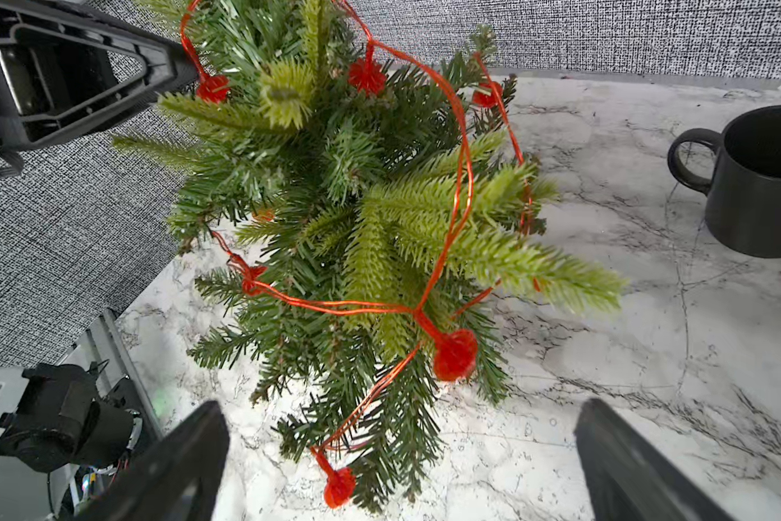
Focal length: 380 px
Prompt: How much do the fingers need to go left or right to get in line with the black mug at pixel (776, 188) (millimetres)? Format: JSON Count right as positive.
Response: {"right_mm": 280}

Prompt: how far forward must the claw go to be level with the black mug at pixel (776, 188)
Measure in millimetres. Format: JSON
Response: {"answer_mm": 201}

